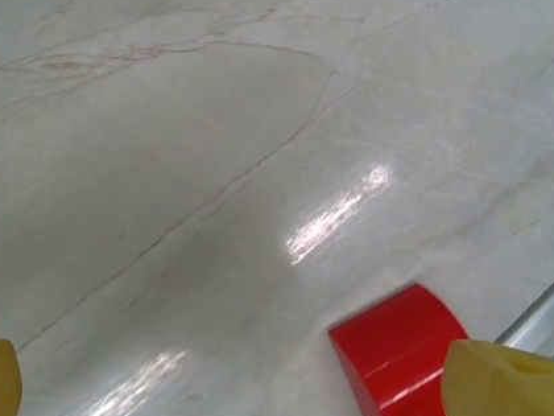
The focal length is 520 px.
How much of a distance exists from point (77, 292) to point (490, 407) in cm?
9.6

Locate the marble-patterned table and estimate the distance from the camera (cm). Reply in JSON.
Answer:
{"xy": [143, 119], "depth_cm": 13.0}

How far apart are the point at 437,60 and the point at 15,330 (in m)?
0.138

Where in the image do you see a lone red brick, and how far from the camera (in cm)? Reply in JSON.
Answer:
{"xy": [400, 377], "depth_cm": 14.1}

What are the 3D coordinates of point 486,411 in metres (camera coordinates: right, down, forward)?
(0.032, 0.031, 0.085)

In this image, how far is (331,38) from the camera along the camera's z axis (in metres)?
0.143

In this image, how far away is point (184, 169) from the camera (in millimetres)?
135

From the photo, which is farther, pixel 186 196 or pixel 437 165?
pixel 437 165

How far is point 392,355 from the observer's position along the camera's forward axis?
143 millimetres

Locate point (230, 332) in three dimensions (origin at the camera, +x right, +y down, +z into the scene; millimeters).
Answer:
(-13, 34, 144)

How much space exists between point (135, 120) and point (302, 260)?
0.197ft

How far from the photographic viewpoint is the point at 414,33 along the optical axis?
0.495 ft

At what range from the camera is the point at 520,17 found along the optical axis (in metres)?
0.161

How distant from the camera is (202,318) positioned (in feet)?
0.462

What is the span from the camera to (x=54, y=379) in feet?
0.428

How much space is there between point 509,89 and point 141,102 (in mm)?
111

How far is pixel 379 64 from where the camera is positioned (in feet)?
0.487

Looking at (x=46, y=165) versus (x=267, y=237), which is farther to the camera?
(x=267, y=237)

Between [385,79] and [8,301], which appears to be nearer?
[8,301]
